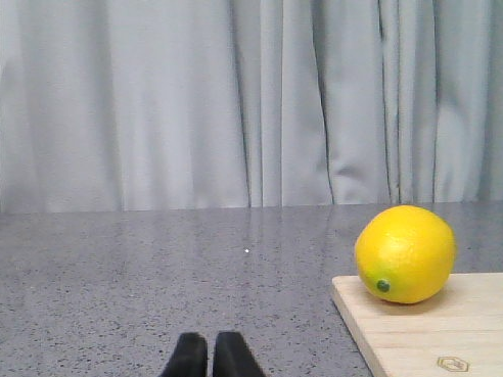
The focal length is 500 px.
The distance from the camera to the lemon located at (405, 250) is 34.5 cm.
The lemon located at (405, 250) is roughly 6.8 cm across.
